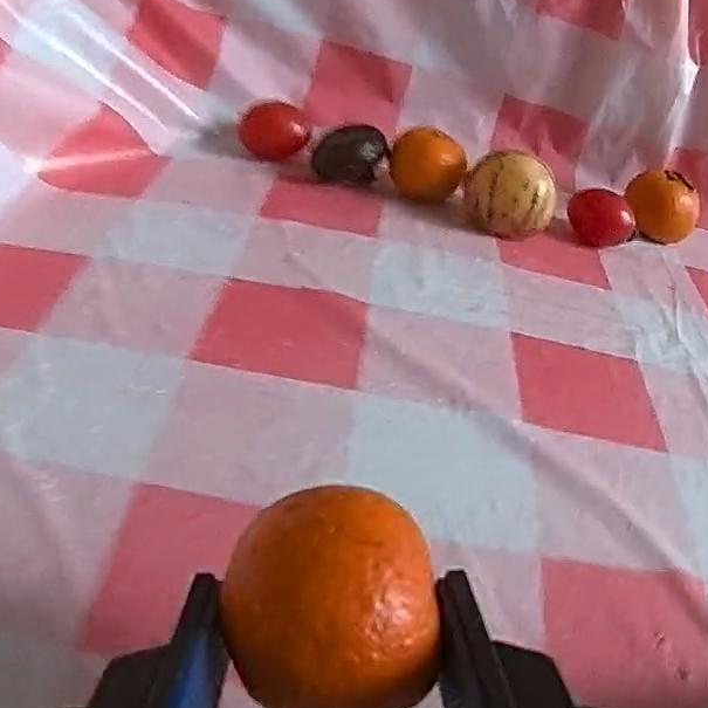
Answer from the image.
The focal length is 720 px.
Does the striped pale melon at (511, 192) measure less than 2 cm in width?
No

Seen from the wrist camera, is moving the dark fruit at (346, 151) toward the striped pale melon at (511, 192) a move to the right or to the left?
right

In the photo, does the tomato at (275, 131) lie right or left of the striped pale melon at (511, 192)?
left

